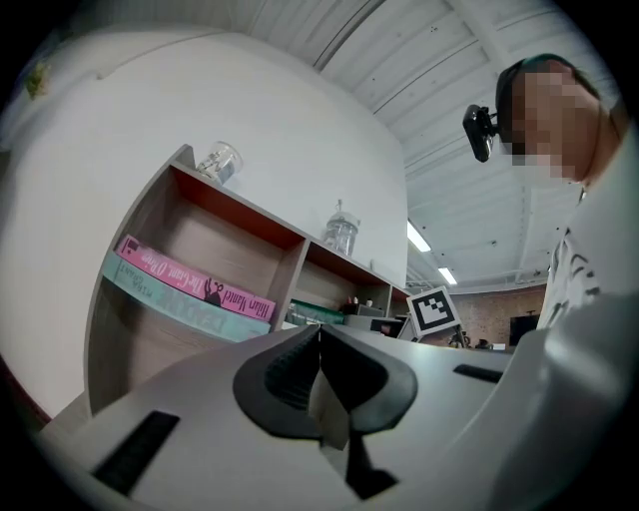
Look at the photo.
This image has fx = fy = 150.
Depth-wise, of the spot at (x=244, y=218) and the spot at (x=310, y=255), the nearer is the spot at (x=244, y=218).
The range from the camera to the spot at (x=317, y=240) is 31.9 centimeters.
Ranking the spot at (x=454, y=217) and the spot at (x=331, y=190) by depth, the farther comes out as the spot at (x=454, y=217).
Looking through the camera, the spot at (x=345, y=262) is about 37.2 centimeters away.
The depth of the spot at (x=180, y=268) is 15.4 centimeters.
The 3D distance between the spot at (x=331, y=190) and the spot at (x=317, y=240) comes to 33.0 centimeters.
A straight line from the spot at (x=244, y=218) to the spot at (x=310, y=255) would be 18.6 centimeters long.
